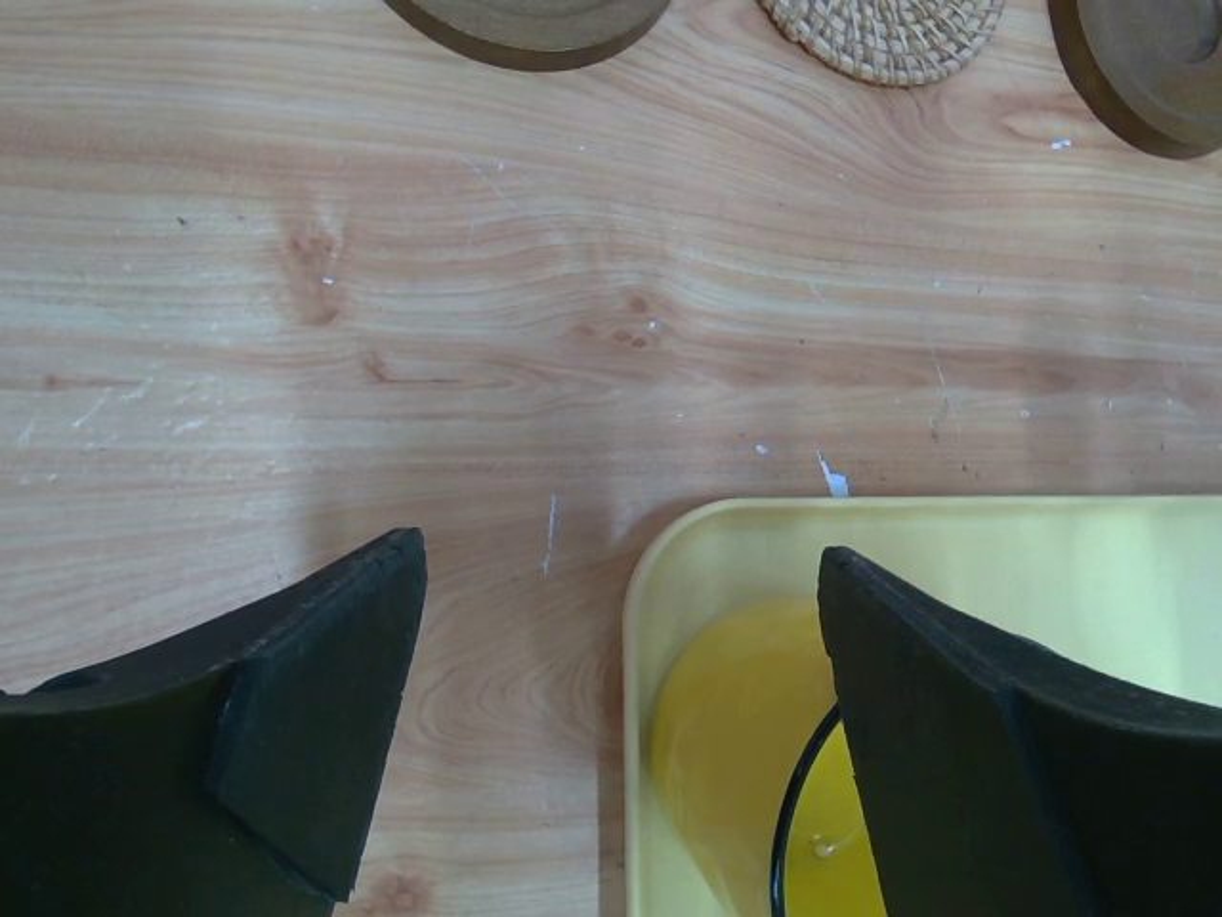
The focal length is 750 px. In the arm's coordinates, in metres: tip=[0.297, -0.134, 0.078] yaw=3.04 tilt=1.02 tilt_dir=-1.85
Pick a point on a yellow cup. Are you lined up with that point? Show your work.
Yellow cup: at (749, 753)
Spot straight below the gripper: (557, 556)
Error right in the image ≈ 0.034 m
Error up in the image ≈ -0.043 m
Image right, in the arm's axes = (cos(yaw), sin(yaw)) = (cos(3.04), sin(3.04)) = (-0.995, 0.101)
Image up, in the arm's axes = (-sin(yaw), cos(yaw)) = (-0.101, -0.995)
Move = error right × image right + error up × image up = 0.034 × (-0.995, 0.101) + (-0.043) × (-0.101, -0.995) = (-0.029, 0.046) m
Goal = tip + move = (0.297, -0.134) + (-0.029, 0.046) = (0.268, -0.088) m
Distance to move = √((-0.029)² + 0.046²) = 0.054 m
Lined up (within 0.02 m)? 0.054 ≥ 0.02, so no
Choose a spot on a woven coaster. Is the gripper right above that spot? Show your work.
Woven coaster: at (884, 42)
Spot straight below the gripper: (557, 556)
Error right in the image ≈ 0.103 m
Error up in the image ≈ 0.173 m
Image right, in the arm's axes = (cos(yaw), sin(yaw)) = (cos(3.04), sin(3.04)) = (-0.995, 0.101)
Image up, in the arm's axes = (-sin(yaw), cos(yaw)) = (-0.101, -0.995)
Move = error right × image right + error up × image up = 0.103 × (-0.995, 0.101) + 0.173 × (-0.101, -0.995) = (-0.120, -0.162) m
Goal = tip + move = (0.297, -0.134) + (-0.120, -0.162) = (0.177, -0.296) m
Distance to move = √((-0.120)² + (-0.162)²) = 0.202 m
Lined up (within 0.02 m)? 0.202 ≥ 0.02, so no
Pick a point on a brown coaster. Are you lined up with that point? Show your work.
Brown coaster: at (506, 33)
Spot straight below the gripper: (557, 556)
Error right in the image ≈ -0.023 m
Error up in the image ≈ 0.145 m
Image right, in the arm's axes = (cos(yaw), sin(yaw)) = (cos(3.04), sin(3.04)) = (-0.995, 0.101)
Image up, in the arm's axes = (-sin(yaw), cos(yaw)) = (-0.101, -0.995)
Move = error right × image right + error up × image up = -0.023 × (-0.995, 0.101) + 0.145 × (-0.101, -0.995) = (0.008, -0.147) m
Goal = tip + move = (0.297, -0.134) + (0.008, -0.147) = (0.305, -0.281) m
Distance to move = √(0.008² + (-0.147)²) = 0.147 m
Lined up (within 0.02 m)? 0.147 ≥ 0.02, so no
